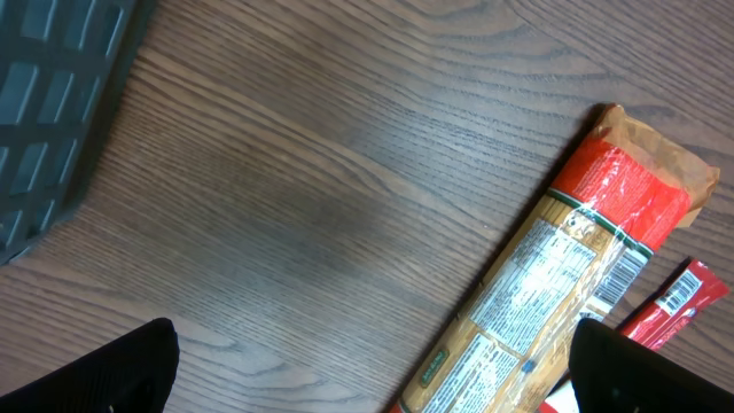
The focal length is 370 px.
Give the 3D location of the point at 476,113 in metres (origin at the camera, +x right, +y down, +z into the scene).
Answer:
(0.071, -0.062, 0.244)

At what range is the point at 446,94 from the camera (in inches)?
9.49

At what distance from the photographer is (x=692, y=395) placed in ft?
0.20

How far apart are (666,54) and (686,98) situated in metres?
0.03

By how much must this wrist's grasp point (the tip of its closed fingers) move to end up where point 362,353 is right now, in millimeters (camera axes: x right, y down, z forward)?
(-3, 75, 181)

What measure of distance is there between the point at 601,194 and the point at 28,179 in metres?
0.31

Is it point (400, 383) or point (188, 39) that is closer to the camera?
point (188, 39)

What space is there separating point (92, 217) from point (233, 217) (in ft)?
0.31

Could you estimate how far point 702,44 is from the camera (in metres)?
0.24

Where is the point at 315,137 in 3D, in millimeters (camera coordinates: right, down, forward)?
(-34, -46, 244)

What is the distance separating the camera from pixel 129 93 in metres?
0.23

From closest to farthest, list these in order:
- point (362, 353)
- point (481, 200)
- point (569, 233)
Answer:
point (569, 233)
point (481, 200)
point (362, 353)

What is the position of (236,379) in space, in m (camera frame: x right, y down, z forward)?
(-0.099, 0.129, 0.278)

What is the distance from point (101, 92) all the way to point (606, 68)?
12.01 inches

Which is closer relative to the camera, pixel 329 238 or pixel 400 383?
pixel 329 238

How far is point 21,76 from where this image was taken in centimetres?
14.5

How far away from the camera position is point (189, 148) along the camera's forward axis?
0.24 meters

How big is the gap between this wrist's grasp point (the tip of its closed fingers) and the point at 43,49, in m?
0.17

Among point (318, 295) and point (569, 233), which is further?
point (318, 295)

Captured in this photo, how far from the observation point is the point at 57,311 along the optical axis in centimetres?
26.3

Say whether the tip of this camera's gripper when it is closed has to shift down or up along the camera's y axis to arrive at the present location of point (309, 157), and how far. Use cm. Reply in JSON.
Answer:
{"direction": "up", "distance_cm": 6.7}

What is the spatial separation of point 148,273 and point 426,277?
0.641ft

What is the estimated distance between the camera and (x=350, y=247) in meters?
0.26

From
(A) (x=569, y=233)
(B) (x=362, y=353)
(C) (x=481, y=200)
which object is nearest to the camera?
(A) (x=569, y=233)

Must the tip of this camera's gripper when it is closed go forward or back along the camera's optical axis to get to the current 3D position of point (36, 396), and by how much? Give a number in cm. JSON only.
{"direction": "back", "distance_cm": 3.5}

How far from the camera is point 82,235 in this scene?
0.25 metres

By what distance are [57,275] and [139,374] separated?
244 mm
